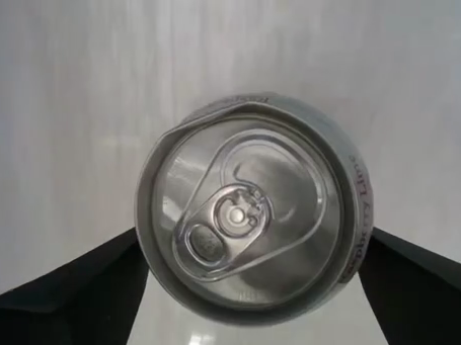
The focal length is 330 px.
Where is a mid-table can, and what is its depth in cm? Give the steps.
Pixel: (253, 196)
Edges: (203, 108), (305, 312)
Apparent size = √((305 − 203)² + (312 − 108)²) = 228 px
True size ≈ 6.0 cm
Distance from the camera = focal length × true size / apparent size = 330 × 6.0 / 228 = 8.7 cm
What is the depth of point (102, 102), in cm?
19.7
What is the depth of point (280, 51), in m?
0.174
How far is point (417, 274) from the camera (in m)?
0.074
